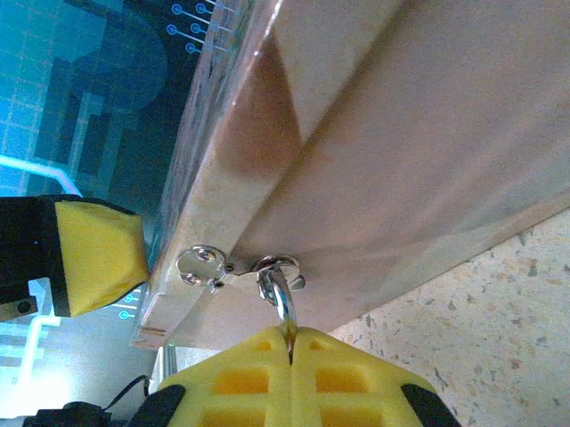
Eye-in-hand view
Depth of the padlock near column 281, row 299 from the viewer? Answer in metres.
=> 0.09 metres
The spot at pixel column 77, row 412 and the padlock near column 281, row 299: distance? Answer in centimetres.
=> 44 centimetres
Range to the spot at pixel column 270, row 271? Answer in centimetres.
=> 10 centimetres
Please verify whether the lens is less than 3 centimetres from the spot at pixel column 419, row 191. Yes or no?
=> No
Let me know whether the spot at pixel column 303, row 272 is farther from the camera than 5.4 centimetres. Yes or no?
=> Yes
